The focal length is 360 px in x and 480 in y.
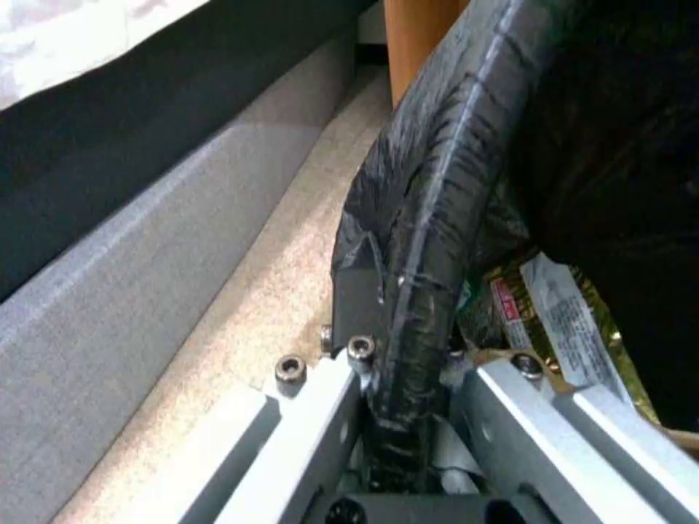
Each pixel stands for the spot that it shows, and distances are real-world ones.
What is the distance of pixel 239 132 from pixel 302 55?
0.570 feet

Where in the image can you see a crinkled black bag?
(429, 219)

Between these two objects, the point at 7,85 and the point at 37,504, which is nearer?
the point at 7,85

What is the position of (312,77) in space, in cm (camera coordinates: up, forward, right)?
(31.5, 80.1, -8.4)

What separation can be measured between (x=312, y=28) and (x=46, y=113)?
438 mm

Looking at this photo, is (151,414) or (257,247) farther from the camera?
(257,247)

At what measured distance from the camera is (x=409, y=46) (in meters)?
0.712

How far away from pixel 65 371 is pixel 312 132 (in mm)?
589

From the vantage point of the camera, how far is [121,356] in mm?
457

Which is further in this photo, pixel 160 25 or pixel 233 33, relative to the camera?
pixel 233 33

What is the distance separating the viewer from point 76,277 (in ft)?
1.305

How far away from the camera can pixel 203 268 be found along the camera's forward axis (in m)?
0.561

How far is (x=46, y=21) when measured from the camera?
31.9 centimetres

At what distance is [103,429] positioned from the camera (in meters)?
0.448

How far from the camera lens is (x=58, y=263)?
0.399 meters

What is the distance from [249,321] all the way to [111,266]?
0.644ft

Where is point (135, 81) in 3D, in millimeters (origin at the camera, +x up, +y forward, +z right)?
(162, 418, -256)

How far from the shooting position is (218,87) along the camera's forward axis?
52.1 centimetres
